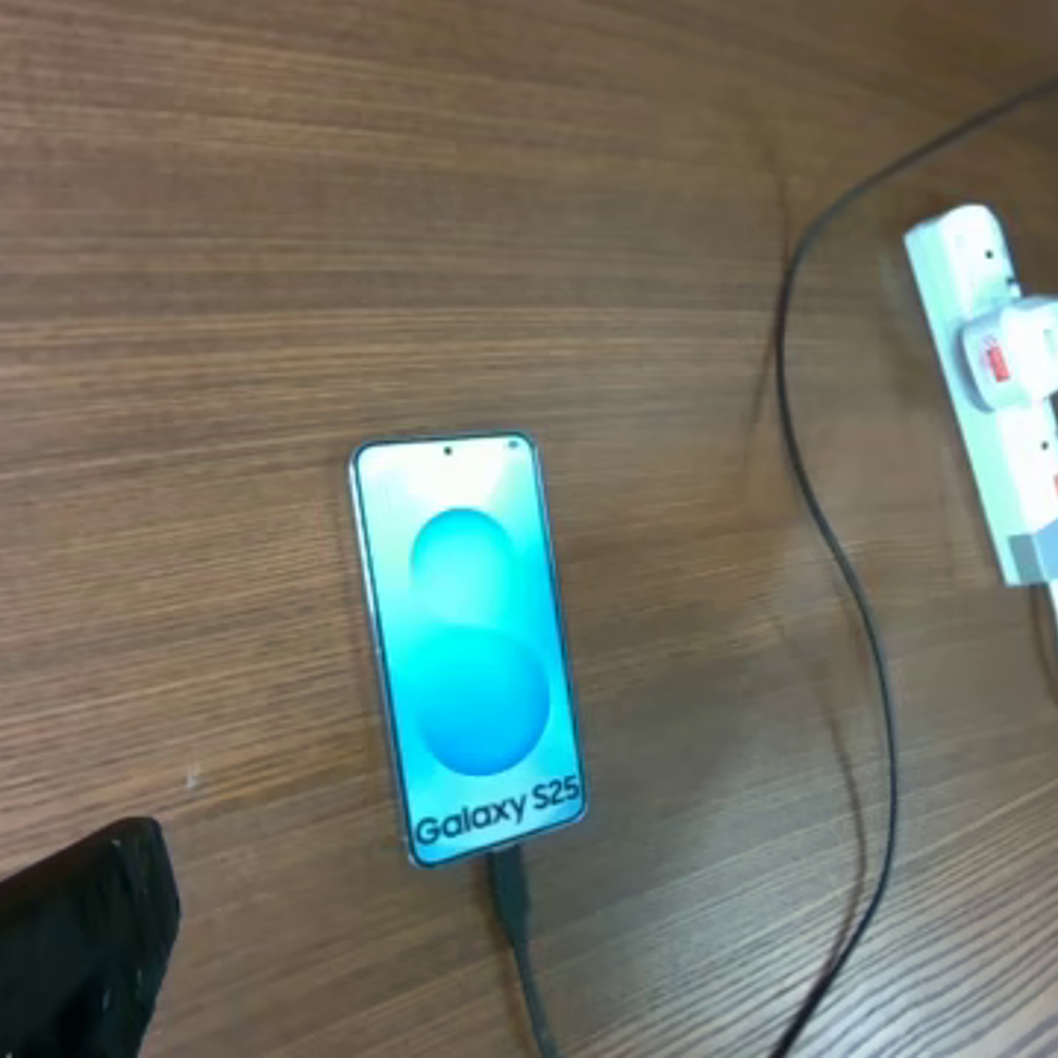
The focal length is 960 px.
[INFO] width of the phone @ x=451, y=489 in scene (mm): 68
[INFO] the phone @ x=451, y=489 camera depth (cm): 33.5
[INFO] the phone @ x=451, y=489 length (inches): 5.7
